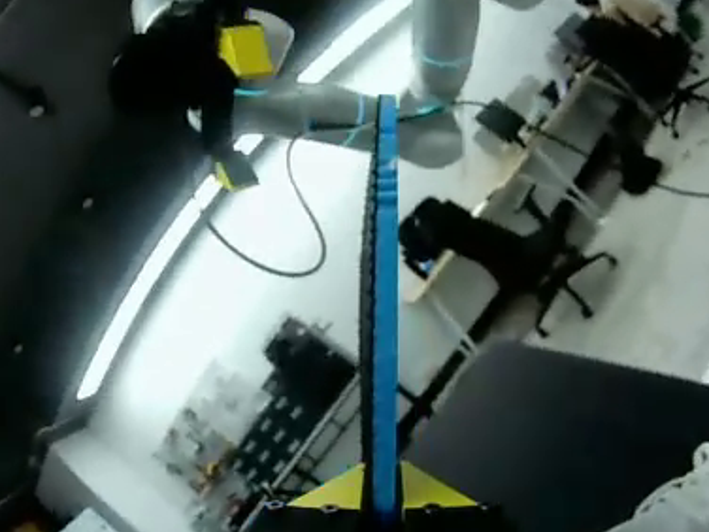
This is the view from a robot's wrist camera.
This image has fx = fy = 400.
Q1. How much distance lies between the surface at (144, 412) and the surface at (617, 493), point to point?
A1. 3.8 m

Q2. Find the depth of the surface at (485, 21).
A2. 3.4 m

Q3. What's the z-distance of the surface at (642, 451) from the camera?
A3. 0.3 m

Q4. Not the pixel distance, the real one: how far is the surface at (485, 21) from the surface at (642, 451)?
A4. 4.3 m

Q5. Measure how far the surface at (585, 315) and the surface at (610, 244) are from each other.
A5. 0.6 m

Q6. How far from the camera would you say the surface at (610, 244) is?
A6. 2.2 m

